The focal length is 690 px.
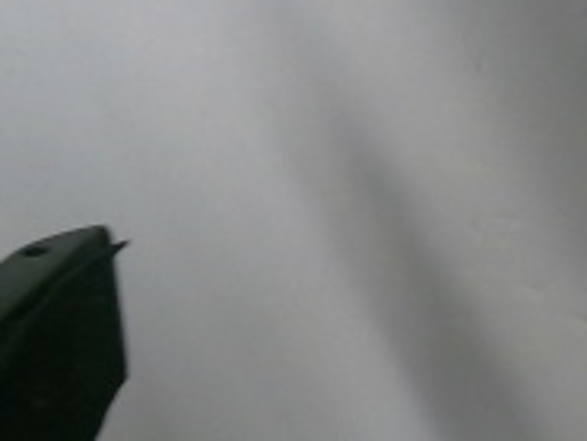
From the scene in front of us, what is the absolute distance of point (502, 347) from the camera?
17.6cm

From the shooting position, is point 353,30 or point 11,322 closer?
point 11,322

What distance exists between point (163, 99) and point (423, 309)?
87mm

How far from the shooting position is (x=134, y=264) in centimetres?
18.9

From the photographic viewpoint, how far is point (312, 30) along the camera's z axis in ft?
0.58

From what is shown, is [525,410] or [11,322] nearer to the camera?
[11,322]

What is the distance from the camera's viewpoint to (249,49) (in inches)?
7.12

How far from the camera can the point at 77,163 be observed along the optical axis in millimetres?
190

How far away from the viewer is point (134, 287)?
7.46 inches

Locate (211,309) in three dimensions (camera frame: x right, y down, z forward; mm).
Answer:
(-21, 24, 187)

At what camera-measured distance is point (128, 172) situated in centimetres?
18.8

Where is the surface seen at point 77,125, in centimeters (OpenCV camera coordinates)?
(-5.6, -2.5, 18.9)

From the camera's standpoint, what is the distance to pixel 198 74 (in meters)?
0.18

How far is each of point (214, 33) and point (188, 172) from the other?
0.120 ft

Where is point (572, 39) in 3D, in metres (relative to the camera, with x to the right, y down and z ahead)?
(0.070, -0.046, 0.168)

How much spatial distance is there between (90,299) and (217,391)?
0.11m

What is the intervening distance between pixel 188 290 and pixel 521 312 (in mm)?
88

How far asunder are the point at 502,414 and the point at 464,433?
11 millimetres

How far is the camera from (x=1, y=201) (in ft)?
0.64

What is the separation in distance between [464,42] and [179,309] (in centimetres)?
10.2

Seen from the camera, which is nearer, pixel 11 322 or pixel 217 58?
pixel 11 322
